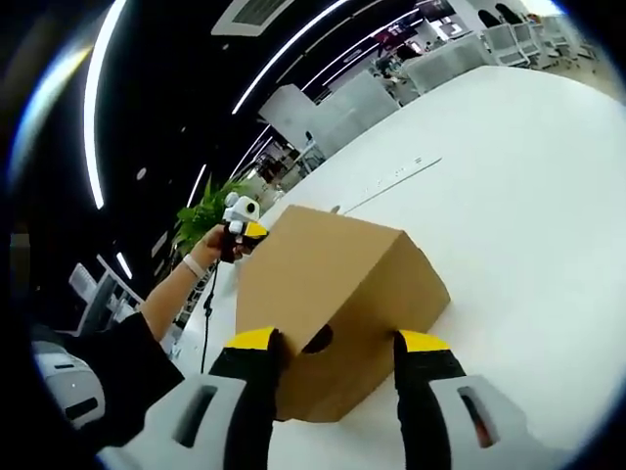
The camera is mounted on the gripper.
Question: Between the point at (495, 185) and the point at (173, 287), how much farther out is the latter?
[A] 38 centimeters [B] 22 centimeters
Answer: B

Question: Is the point at (444, 262) nearer than 23 centimeters to the camera or not?
[A] Yes [B] No
Answer: A

Question: What's the spatial distance between the point at (287, 79) and the point at (266, 82)?
[A] 162 centimeters [B] 40 centimeters [C] 323 centimeters [D] 81 centimeters
Answer: D

Question: Looking at this photo, would you say the point at (266, 82) is nearer to the camera than the point at (286, 269)?
[A] Yes [B] No
Answer: B

Question: Along the viewing direction, how far away is the point at (287, 79)?
[A] 760 centimeters [B] 413 centimeters
Answer: B

Question: Depth to the point at (463, 103), please.
[A] 69 centimeters [B] 17 centimeters [C] 34 centimeters
Answer: C

